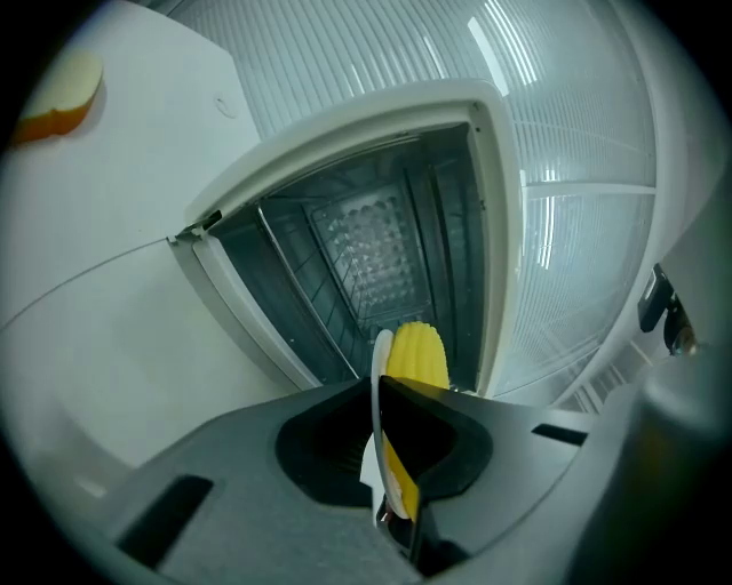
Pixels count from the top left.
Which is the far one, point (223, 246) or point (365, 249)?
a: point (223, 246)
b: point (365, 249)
b

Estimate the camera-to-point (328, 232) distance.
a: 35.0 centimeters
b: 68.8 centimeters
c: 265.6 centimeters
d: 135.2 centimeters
a

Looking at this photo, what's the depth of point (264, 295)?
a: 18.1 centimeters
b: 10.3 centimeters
a

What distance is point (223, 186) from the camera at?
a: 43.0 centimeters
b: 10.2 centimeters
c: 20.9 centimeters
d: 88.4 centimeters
b

